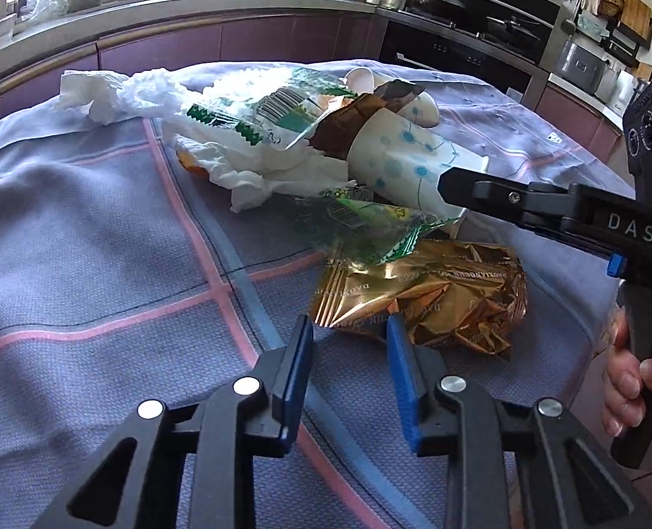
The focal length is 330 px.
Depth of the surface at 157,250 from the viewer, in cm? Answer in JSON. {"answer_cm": 14.9}
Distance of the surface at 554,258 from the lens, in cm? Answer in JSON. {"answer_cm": 20.1}
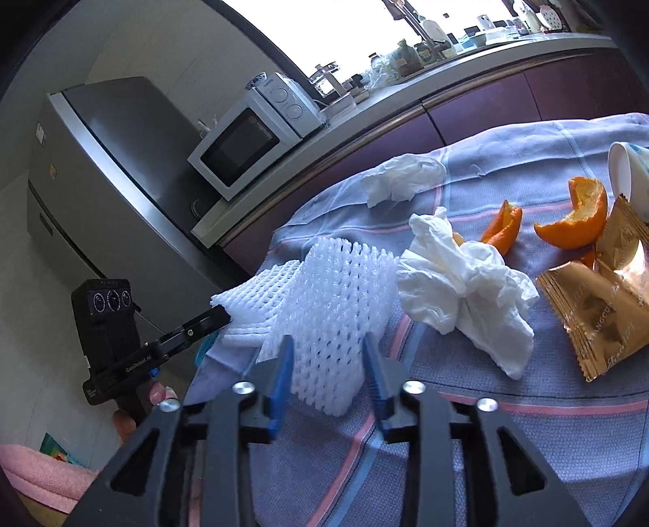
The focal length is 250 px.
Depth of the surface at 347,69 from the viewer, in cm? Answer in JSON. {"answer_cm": 82.0}
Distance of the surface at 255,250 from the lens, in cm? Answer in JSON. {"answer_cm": 75.8}
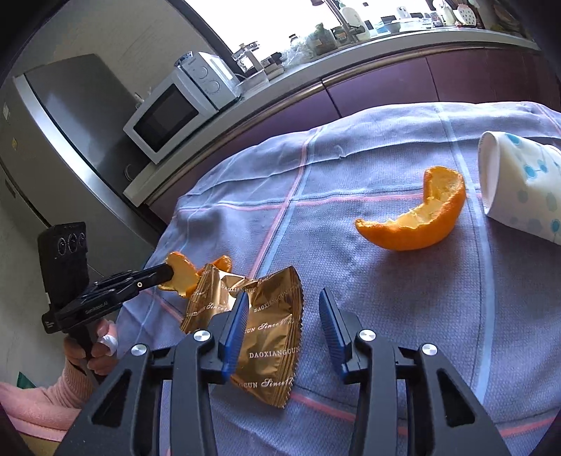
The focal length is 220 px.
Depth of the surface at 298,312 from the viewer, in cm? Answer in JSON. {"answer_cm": 12.3}
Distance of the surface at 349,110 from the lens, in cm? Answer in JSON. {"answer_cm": 48.5}
